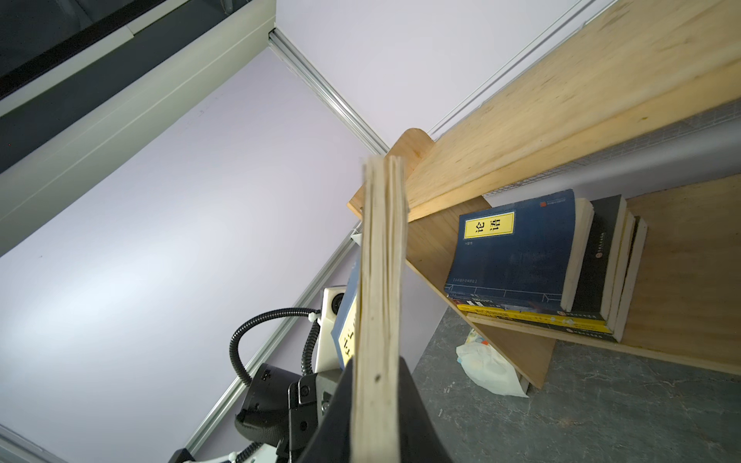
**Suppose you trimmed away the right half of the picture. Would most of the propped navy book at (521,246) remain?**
no

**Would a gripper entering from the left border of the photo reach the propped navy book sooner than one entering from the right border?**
no

